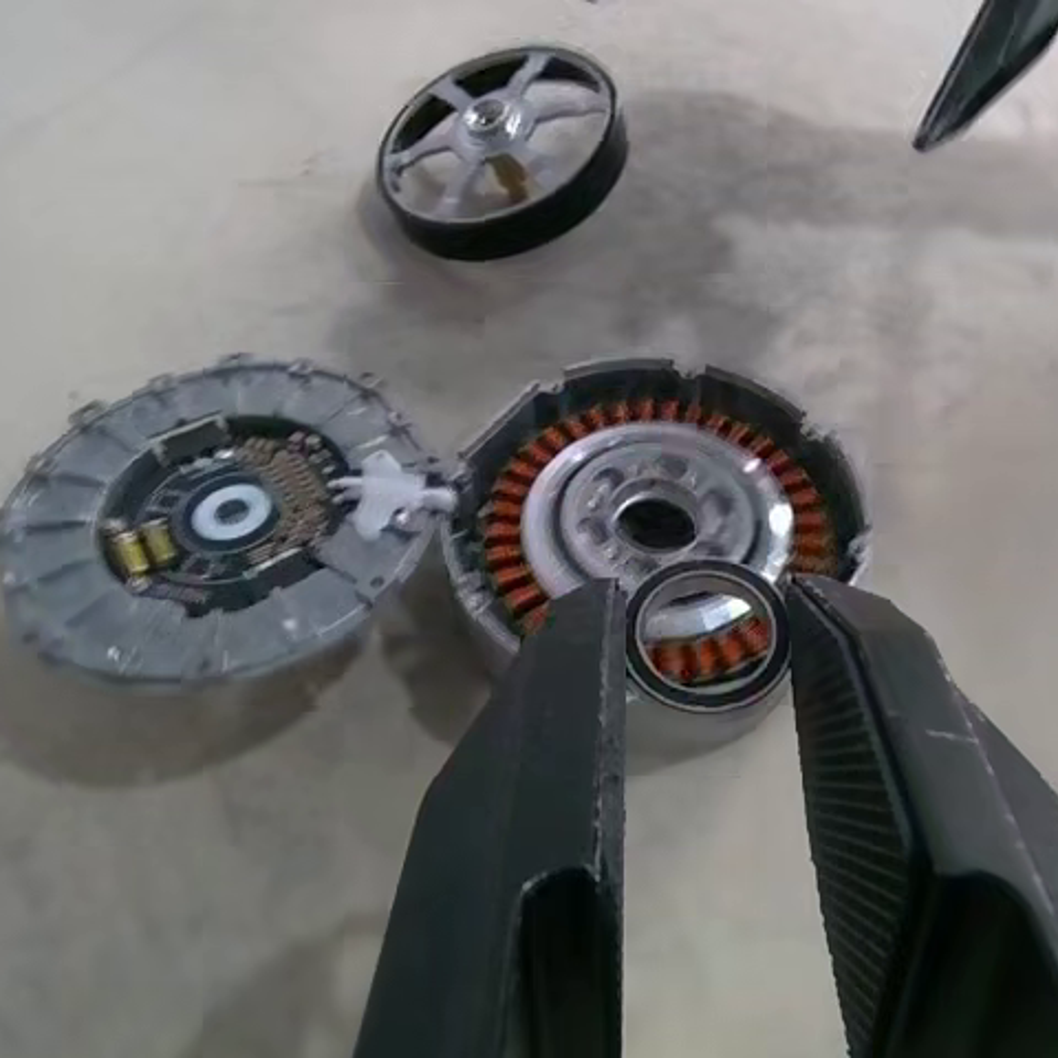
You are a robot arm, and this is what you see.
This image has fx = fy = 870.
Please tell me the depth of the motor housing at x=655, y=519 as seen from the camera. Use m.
0.199 metres.

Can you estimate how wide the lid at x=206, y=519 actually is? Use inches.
I'd say 3.5 inches.

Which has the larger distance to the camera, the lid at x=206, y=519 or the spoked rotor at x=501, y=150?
Farther: the spoked rotor

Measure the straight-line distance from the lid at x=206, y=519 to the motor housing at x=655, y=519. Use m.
My estimate is 0.100 metres.

